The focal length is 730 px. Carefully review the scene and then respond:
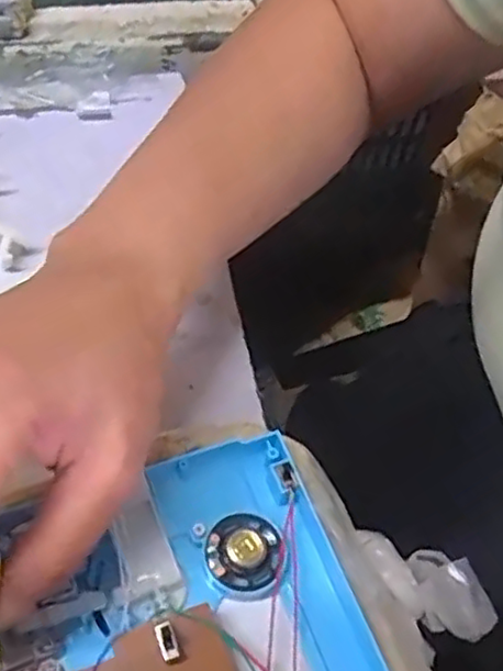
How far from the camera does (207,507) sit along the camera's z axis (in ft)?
0.909

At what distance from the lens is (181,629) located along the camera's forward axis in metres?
0.243

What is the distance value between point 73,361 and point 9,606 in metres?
0.075

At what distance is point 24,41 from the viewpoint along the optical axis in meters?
0.453

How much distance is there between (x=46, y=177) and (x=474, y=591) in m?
0.309

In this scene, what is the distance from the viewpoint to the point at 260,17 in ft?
1.122

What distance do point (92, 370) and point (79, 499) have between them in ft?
0.125

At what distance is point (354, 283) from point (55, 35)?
2.403 feet

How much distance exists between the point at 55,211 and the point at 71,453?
0.734ft

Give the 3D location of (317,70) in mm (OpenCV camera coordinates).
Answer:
(29, -117, 328)

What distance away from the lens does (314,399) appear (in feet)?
1.700

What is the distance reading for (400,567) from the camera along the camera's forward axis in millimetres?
278

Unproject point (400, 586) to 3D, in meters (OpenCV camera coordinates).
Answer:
(0.056, 0.095, 0.275)

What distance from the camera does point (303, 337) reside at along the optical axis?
110.3 centimetres

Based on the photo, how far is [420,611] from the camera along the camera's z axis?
28.0 cm

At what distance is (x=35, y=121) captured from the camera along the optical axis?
17.26 inches

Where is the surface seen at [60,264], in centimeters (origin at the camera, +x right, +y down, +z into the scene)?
(-6.6, -2.4, 24.8)
